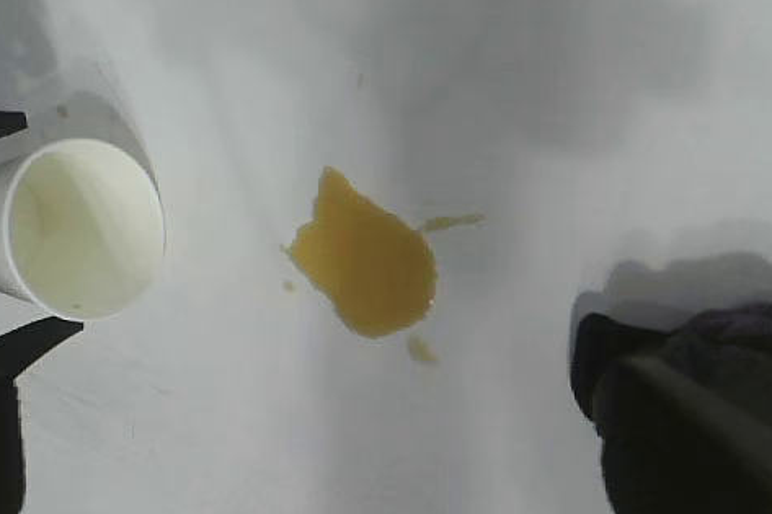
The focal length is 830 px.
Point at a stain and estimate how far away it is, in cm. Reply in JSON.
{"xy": [359, 253], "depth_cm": 29.0}
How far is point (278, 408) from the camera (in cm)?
32.2
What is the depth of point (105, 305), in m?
0.311
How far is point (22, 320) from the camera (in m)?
0.392
